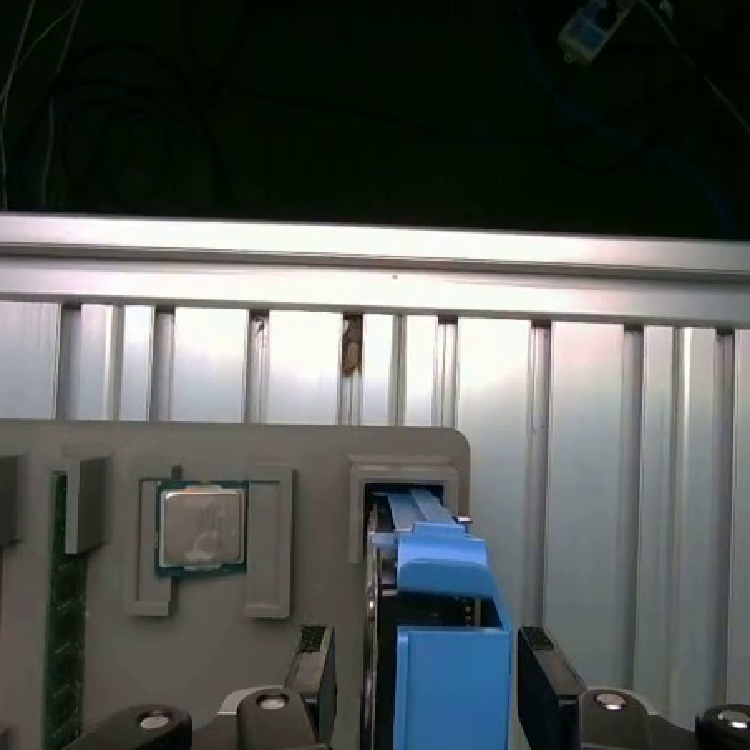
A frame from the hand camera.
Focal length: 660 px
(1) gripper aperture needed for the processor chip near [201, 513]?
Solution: ~32 millimeters
